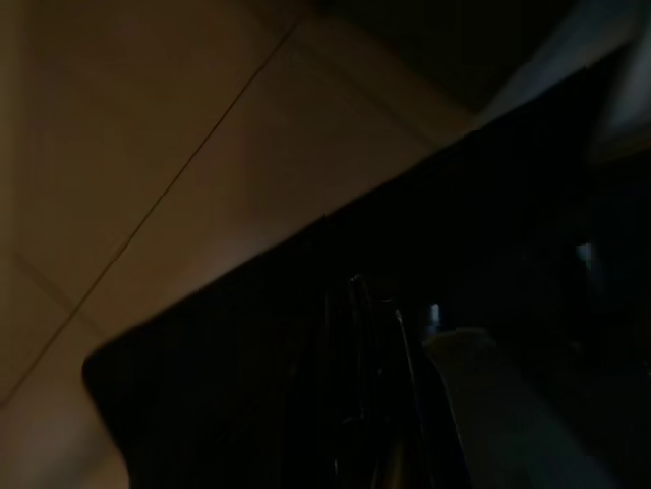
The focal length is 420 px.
[INFO] the surface at <48, 291> distance from lens: 71 centimetres
[INFO] depth of the surface at <249, 273>: 68 centimetres
[INFO] depth of the surface at <274, 68>: 71 centimetres
[INFO] camera range to the surface at <251, 18>: 72 centimetres
